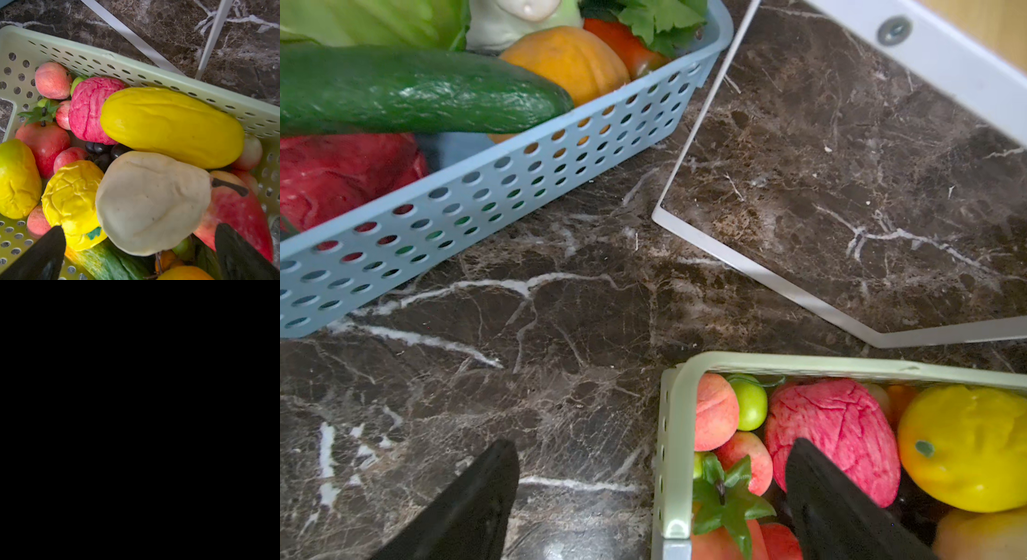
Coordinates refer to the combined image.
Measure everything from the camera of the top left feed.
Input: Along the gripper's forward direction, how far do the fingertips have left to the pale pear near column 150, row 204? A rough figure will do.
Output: 0.01 meters
